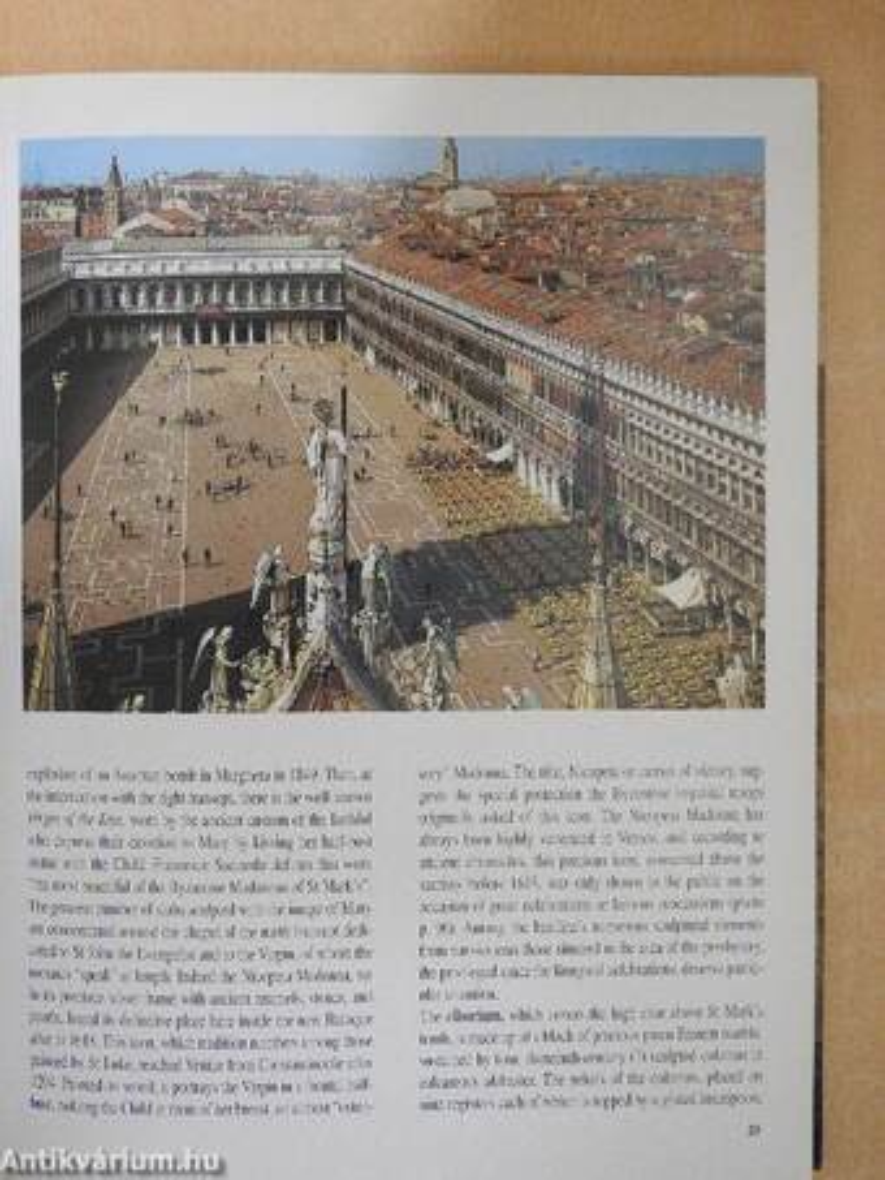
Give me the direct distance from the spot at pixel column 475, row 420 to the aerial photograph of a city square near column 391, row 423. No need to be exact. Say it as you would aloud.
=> Two centimetres.
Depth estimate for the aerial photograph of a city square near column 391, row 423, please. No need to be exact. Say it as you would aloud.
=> Forty-one centimetres.
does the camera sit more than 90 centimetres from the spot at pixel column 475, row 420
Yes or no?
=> No.
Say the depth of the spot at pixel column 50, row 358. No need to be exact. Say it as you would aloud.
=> Forty centimetres.
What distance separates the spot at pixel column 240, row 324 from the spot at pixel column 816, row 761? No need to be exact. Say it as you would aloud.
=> Fifteen centimetres.
